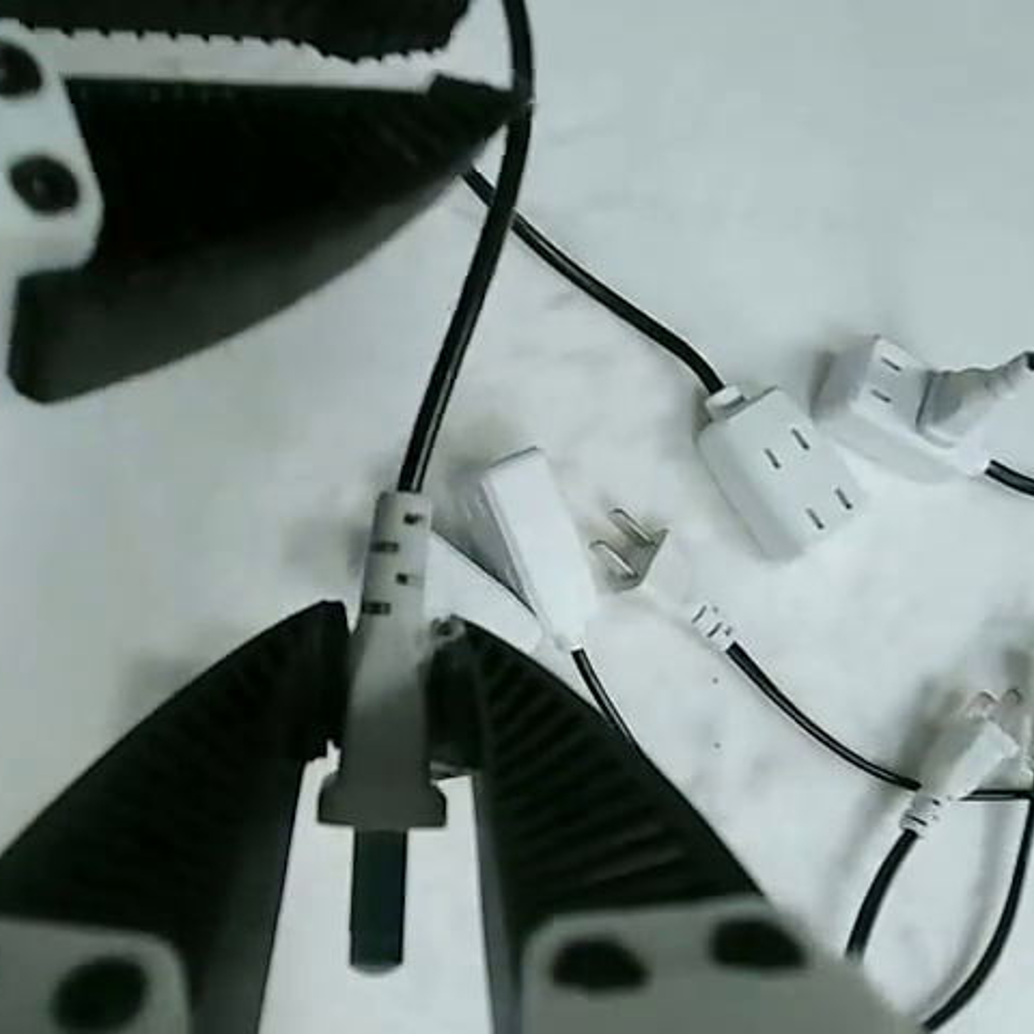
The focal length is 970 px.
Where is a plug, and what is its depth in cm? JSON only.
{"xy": [783, 474], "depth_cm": 28.9}
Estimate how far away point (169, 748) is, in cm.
10.4
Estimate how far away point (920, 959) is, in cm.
28.6
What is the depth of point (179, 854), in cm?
8.9
